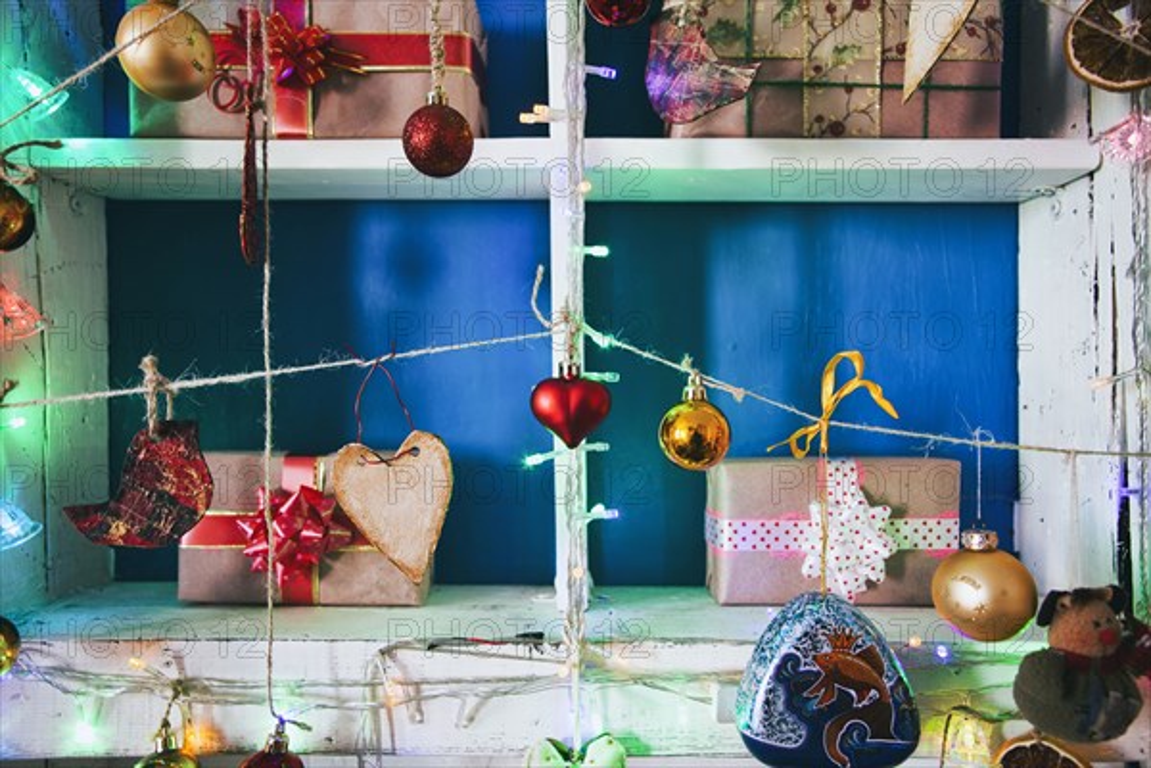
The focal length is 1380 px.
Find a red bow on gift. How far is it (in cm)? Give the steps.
Position in the image: (294, 48)
Edges: (227, 25), (361, 73)
Size in pixels = sqrt((361 - 227)^2 + (73 - 25)^2) = 142 px
Physical size: about 9.1 cm
Depth = focal length * physical size / size in pixels = 1380 * 9.1 / 142 = 88.4 cm
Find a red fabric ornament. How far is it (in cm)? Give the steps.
Position in the image: (152, 492)
Edges: (102, 542), (198, 427)
Size in pixels = sqrt((198 - 102)^2 + (542 - 427)^2) = 150 px
Physical size: about 9.0 cm
Depth = focal length * physical size / size in pixels = 1380 * 9.0 / 150 = 82.8 cm
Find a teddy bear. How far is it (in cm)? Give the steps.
Position in the image: (1082, 669)
Edges: (1073, 740), (1094, 588)
Size in pixels = sqrt((1094 - 1073)^2 + (740 - 588)^2) = 153 px
Physical size: about 8.0 cm
Depth = focal length * physical size / size in pixels = 1380 * 8.0 / 153 = 72.2 cm
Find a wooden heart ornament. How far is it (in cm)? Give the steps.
Position in the image: (398, 498)
Edges: (365, 446), (422, 578)
Size in pixels = sqrt((422 - 365)^2 + (578 - 446)^2) = 144 px
Physical size: about 9.1 cm
Depth = focal length * physical size / size in pixels = 1380 * 9.1 / 144 = 87.2 cm
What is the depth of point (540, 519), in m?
1.023
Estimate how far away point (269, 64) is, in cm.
87.4
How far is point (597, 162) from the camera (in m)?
0.871
